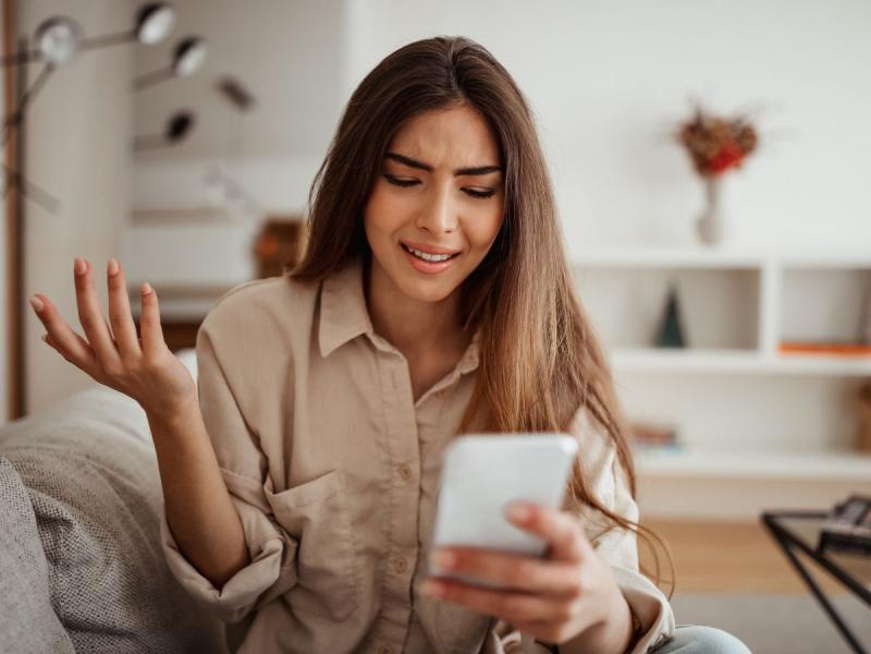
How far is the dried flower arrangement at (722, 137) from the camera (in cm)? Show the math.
Edges: (677, 138), (759, 138)
True span ≈ 33.7 cm
Span in the image = 759 − 677 = 82 px
Focal length ≈ 780 px
Depth = focal length × true span / span in the image = 780 × 33.7 / 82 = 320.6 cm
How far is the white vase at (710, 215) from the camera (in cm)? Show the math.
Edges: (710, 176), (710, 246)
True span ≈ 29.0 cm
Span in the image = 246 − 176 = 70 px
Depth = focal length × true span / span in the image = 780 × 29.0 / 70 = 323.1 cm
